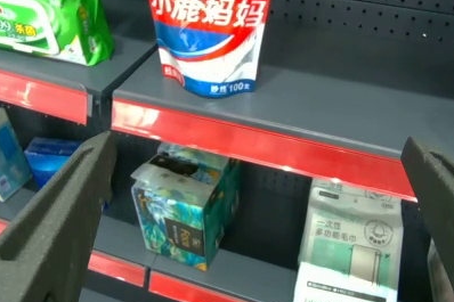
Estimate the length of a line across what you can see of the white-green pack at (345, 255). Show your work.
Actual size ≈ 17.0 cm
Edges: (300, 249), (399, 264)
Size in pixels = √((399 − 300)² + (264 − 249)²) = 100 px
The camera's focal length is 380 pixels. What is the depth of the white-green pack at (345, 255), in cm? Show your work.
Depth = focal length × actual size / size in pixels = 380 × 17.0 / 100 = 64.6 cm
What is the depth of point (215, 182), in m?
0.61
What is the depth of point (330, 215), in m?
0.69
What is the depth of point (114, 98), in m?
0.44
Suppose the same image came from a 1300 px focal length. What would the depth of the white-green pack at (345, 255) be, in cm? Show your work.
Depth = focal length × actual size / size in pixels = 1300 × 17.0 / 100 = 221.0 cm
